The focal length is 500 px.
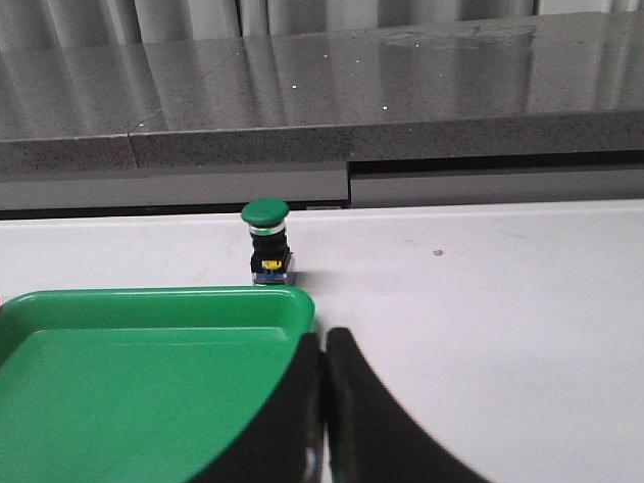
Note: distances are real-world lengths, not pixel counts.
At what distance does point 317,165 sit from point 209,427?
298mm

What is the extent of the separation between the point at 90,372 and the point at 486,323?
0.293 m

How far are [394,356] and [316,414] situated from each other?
0.287 m

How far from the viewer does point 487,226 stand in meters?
0.498

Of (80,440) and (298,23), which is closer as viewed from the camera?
(80,440)

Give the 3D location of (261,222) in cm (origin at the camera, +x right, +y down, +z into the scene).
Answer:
(-4.7, -1.5, 38.8)

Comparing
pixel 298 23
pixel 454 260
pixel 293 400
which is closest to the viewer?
pixel 293 400

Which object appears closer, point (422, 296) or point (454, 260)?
point (422, 296)

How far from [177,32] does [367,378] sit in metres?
1.133

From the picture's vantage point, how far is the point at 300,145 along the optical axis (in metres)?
0.510

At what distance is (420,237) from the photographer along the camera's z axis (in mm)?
490

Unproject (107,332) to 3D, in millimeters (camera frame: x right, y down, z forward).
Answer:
(-171, 73, 406)

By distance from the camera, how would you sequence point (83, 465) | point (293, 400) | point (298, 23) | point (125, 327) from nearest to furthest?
1. point (293, 400)
2. point (83, 465)
3. point (125, 327)
4. point (298, 23)

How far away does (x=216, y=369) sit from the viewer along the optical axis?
1.184ft

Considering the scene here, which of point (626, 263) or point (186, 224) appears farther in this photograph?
point (186, 224)

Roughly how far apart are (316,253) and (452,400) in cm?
20.3

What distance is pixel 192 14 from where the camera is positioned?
1.040 meters

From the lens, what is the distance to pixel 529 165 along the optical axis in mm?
529

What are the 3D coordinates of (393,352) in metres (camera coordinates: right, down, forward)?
(0.051, 0.079, 0.360)

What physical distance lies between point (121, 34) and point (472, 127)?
872 mm

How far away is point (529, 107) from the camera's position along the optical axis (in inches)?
19.40

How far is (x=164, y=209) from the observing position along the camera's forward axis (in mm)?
588

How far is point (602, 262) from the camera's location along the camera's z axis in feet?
1.417
